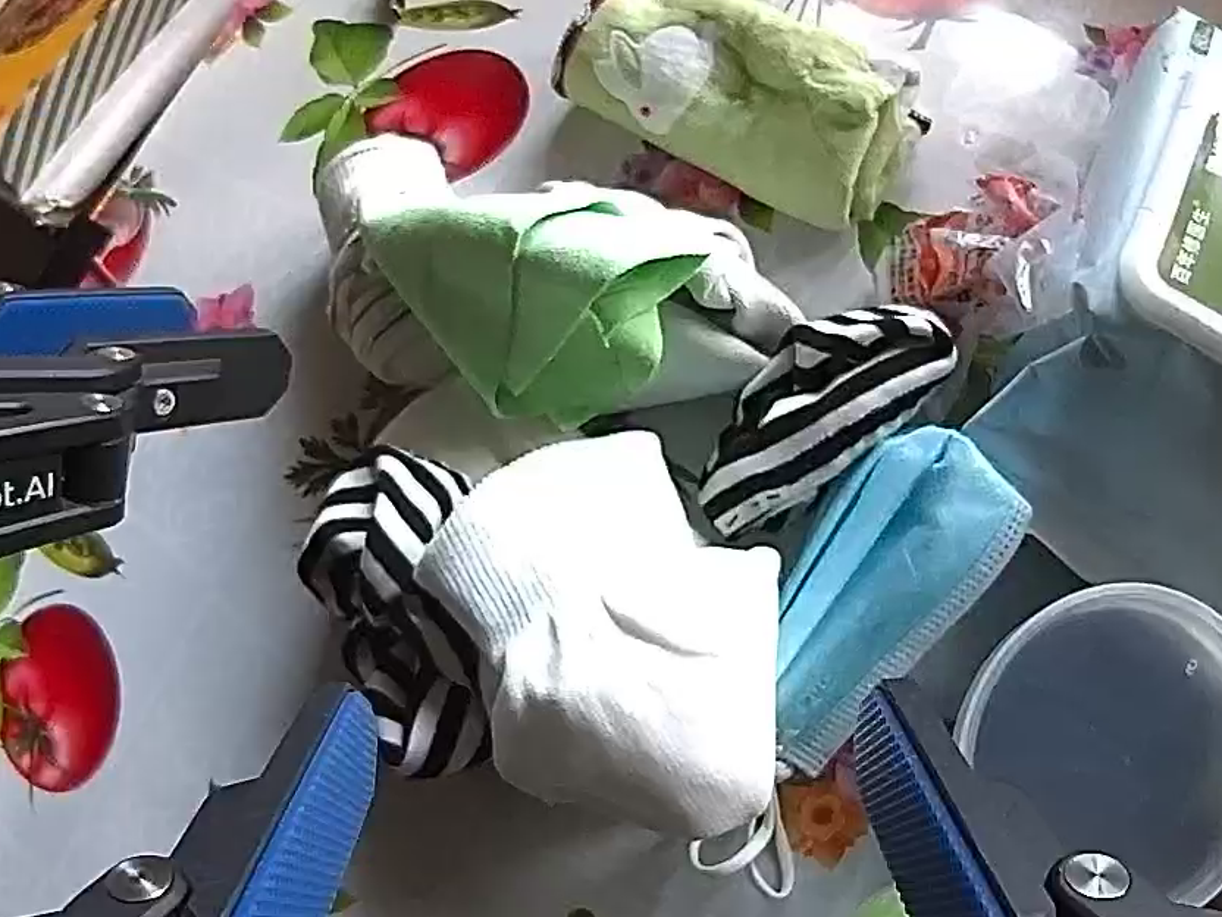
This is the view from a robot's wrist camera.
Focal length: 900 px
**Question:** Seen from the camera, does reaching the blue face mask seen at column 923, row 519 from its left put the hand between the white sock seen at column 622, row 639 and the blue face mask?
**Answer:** Yes

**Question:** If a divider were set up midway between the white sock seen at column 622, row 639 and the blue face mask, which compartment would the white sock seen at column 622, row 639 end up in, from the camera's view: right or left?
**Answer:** Left

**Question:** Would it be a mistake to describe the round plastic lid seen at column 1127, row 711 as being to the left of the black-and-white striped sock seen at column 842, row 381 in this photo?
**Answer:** Yes

